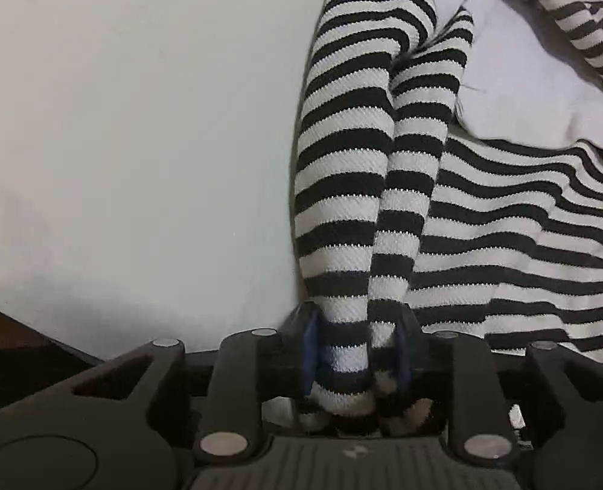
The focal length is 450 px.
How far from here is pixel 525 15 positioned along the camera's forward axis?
0.232 m

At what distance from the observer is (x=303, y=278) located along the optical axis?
15.4 centimetres

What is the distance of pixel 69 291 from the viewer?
14.5 cm

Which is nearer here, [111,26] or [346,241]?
[346,241]

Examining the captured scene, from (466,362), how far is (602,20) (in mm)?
263

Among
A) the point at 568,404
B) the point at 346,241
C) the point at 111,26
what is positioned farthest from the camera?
the point at 111,26

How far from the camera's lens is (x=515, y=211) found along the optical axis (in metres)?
0.184

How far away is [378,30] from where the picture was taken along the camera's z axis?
0.540 feet

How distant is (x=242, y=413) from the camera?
0.072 m

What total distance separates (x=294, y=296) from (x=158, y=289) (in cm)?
5.0

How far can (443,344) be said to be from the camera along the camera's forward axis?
0.101m

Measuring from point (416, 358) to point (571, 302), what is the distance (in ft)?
0.435

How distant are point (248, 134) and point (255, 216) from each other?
1.32 inches

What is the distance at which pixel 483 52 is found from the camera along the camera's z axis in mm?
212

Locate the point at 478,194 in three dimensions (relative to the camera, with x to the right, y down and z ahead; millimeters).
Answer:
(78, -22, 185)

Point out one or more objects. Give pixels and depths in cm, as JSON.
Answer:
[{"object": "garment", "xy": [523, 236], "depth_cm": 18.1}]

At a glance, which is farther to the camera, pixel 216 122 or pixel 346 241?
pixel 216 122

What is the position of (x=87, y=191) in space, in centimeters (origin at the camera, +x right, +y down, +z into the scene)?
(-8.1, -1.8, 15.3)
